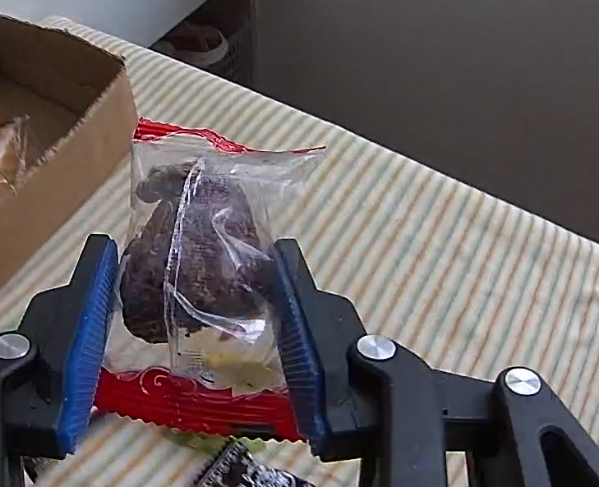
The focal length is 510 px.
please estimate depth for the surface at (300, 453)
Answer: 229 mm
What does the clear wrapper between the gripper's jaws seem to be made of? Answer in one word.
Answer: Plastic
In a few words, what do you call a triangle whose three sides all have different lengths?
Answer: A scalene triangle
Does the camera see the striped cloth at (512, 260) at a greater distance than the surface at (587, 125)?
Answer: no
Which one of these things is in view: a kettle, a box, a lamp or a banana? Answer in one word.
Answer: Box
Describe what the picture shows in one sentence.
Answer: A black gripper with blue pads holds a clear packet with red ends and a dark brown item inside, above a striped cloth with an open cardboard box at the left.
